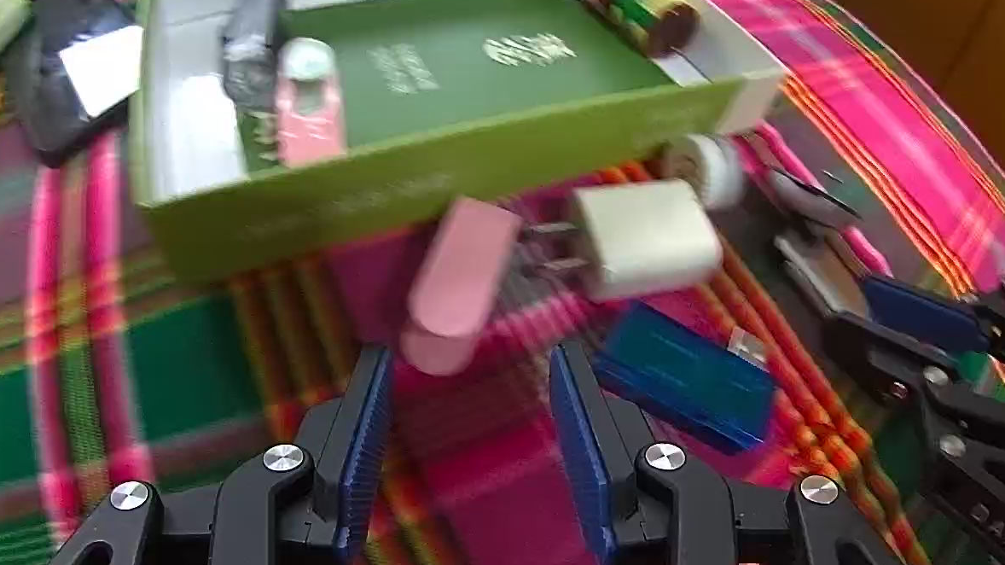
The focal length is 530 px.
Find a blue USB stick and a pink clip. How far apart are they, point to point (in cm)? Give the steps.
Blue USB stick: pixel (683, 393), depth ≈ 12.2 cm
Pink clip: pixel (461, 282), depth ≈ 12.7 cm
Gap across the image ≈ 6.4 cm
Depth gap = 12.7 - 12.2 = 0.5 cm
Distance = √(gap across the image² + depth gap²) = √(6.4² + 0.5²) = 6.4 cm
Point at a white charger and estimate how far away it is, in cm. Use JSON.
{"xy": [649, 239], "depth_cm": 14.3}
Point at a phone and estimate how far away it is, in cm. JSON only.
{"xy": [78, 68], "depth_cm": 18.2}
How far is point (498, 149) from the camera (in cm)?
14.1
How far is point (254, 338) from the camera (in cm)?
13.2
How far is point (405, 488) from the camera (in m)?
0.11
